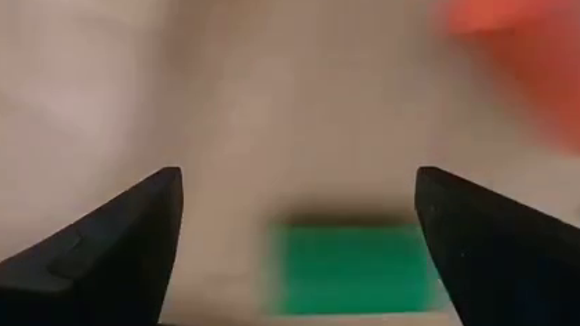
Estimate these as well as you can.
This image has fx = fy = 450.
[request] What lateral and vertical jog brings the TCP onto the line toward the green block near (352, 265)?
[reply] 0.023 m to the right; 0.044 m down.
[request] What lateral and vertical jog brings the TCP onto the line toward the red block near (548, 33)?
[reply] 0.074 m to the right; 0.033 m up.
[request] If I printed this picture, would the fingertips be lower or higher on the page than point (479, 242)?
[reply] Higher.
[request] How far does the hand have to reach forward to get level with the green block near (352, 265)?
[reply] 0.027 m.
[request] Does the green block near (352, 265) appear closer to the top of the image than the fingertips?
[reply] No.
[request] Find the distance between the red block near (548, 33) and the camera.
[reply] 0.126 m.
